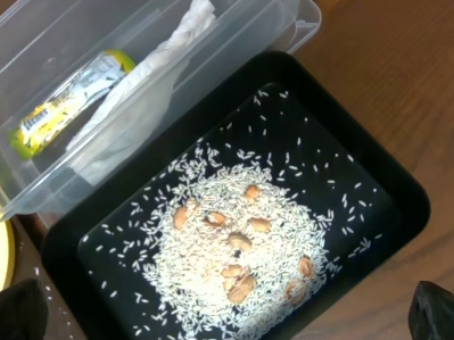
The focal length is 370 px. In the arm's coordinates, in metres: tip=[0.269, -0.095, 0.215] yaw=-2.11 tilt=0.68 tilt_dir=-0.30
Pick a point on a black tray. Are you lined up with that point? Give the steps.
Black tray: at (270, 99)
Spot straight below the gripper: (273, 278)
Gap right in the image ≈ 0.001 m
Gap up in the image ≈ 0.159 m
Image right, in the arm's axes = (cos(yaw), sin(yaw)) = (cos(-2.11), sin(-2.11)) = (-0.513, -0.858)
Image up, in the arm's axes = (-sin(yaw), cos(yaw)) = (0.858, -0.513)
Move = gap right * image right + gap up * image up = 0.001 * (-0.513, -0.858) + 0.159 * (0.858, -0.513) = (0.136, -0.082) m
New position = tip + move = (0.269, -0.095) + (0.136, -0.082) = (0.405, -0.177) m
Distance to move = sqrt(0.136^2 + (-0.082)^2) = 0.159 m
Lined up (within 0.02 m)? 0.159 >= 0.02, so no
